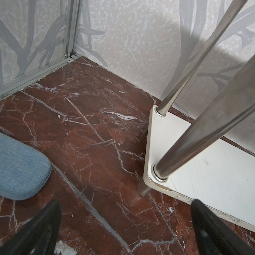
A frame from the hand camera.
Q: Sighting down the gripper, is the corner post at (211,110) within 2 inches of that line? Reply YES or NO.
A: NO
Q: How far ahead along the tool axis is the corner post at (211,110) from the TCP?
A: about 7.8 centimetres
